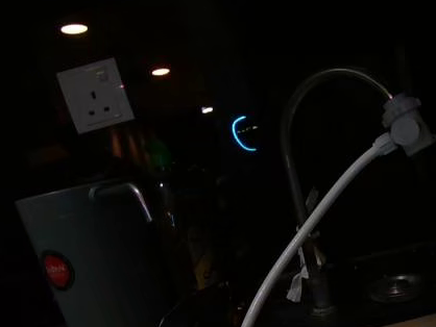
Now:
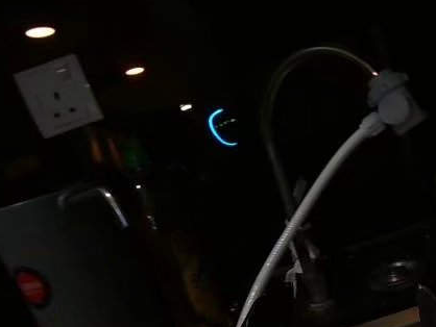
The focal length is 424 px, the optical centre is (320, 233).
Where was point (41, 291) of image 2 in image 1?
[65, 274]
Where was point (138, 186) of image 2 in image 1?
[161, 185]
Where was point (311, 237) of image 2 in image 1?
[319, 245]
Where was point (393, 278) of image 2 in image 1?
[395, 290]
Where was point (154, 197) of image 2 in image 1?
[175, 196]
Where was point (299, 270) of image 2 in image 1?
[306, 275]
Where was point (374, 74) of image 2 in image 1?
[390, 97]
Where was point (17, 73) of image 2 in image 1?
[59, 72]
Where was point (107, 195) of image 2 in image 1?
[136, 191]
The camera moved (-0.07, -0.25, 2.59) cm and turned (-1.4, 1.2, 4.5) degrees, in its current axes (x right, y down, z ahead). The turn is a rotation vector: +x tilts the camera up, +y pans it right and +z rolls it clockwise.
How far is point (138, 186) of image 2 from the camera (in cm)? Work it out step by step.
Match in image 1: (161, 185)
Lens distortion: small
Without the rotation = (161, 185) rotated by (1.4, -1.2, -4.5) degrees = (147, 187)
Disparity in x = 147 − 138 = 9 px, too small to triangulate
Depth ≈ 46.0 cm
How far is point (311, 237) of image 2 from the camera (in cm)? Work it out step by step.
Match in image 1: (319, 245)
Lens distortion: small
Without the rotation = (319, 245) rotated by (1.4, -1.2, -4.5) degrees = (311, 235)
Disparity in y = 235 − 237 = -2 px, too small to triangulate
Depth ≈ 48.7 cm
